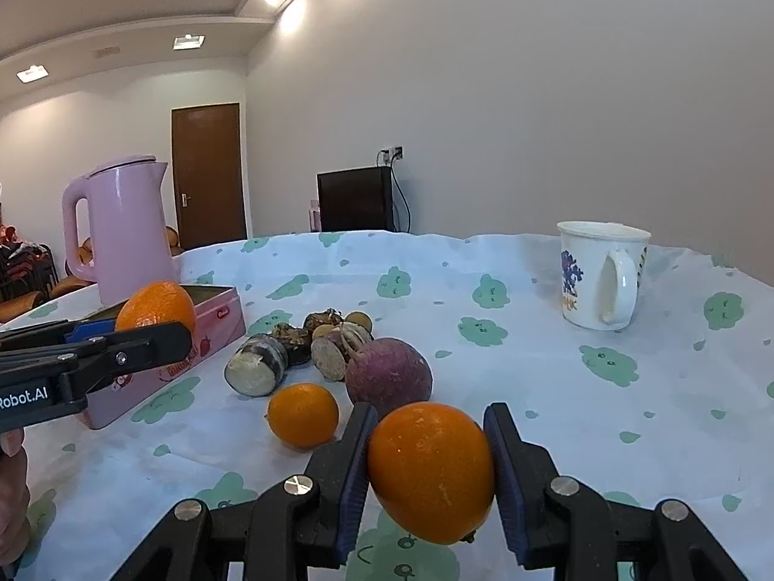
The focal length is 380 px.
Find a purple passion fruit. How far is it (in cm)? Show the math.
Position in the image: (388, 376)
Edges: (347, 390), (426, 361)
Apparent size = sqrt((426 - 347)^2 + (390 - 361)^2) = 84 px
Actual size: about 4.7 cm
Depth = focal length * actual size / apparent size = 380 * 4.7 / 84 = 21.3 cm
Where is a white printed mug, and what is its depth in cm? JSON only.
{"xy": [598, 274], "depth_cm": 32.0}
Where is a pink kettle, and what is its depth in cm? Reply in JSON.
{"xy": [123, 228], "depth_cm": 39.4}
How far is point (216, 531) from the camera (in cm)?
6.3
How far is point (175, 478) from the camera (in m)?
0.159
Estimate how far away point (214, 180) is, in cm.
370.4
